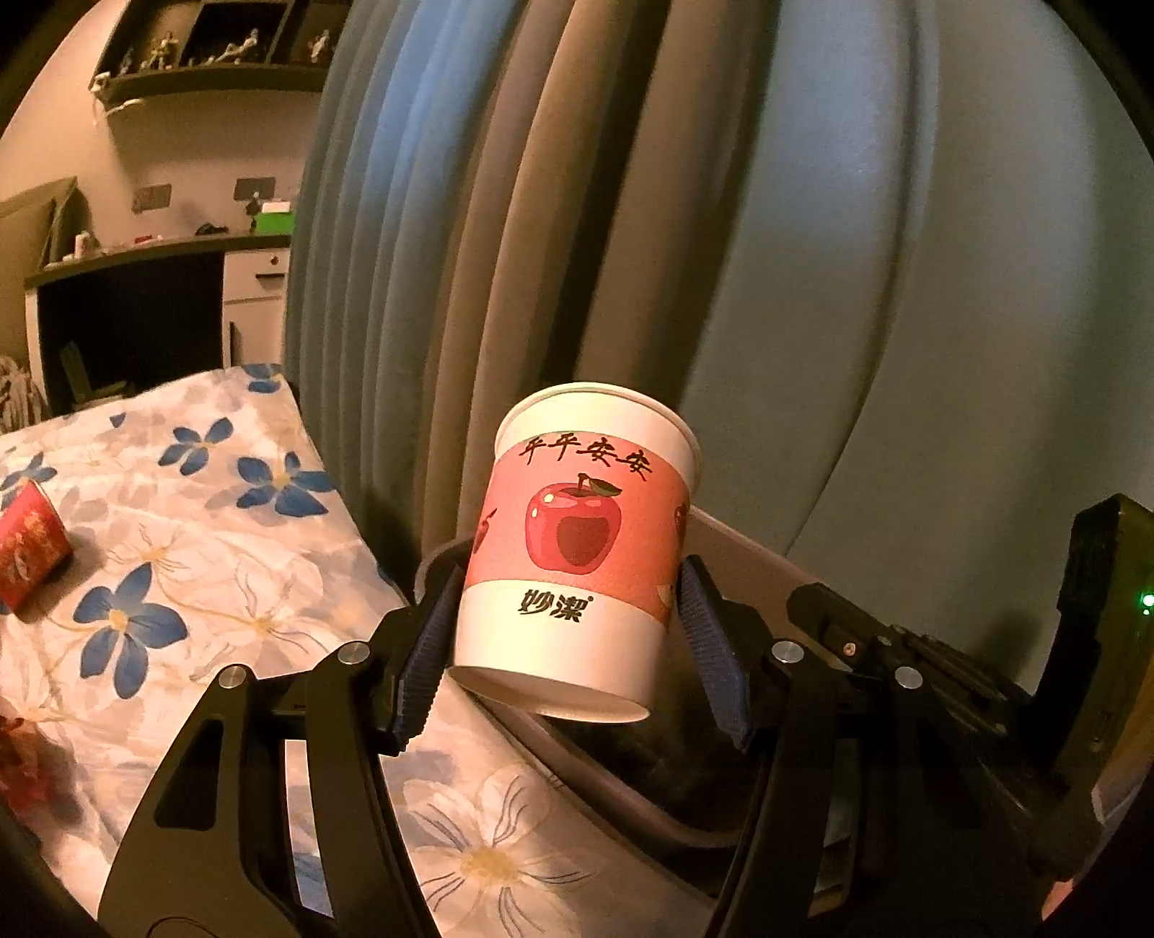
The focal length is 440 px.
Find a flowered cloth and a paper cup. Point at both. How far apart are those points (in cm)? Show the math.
Flowered cloth: pixel (218, 545), depth ≈ 23.3 cm
Paper cup: pixel (570, 578), depth ≈ 9.3 cm
Gap across the image ≈ 25.3 cm
Depth gap = 23.3 - 9.3 = 14.0 cm
Total distance = √(gap across the image² + depth gap²) = √(25.3² + 14.0²) = 28.9 cm
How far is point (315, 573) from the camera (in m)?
0.245
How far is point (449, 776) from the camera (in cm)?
15.9
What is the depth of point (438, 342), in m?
0.458
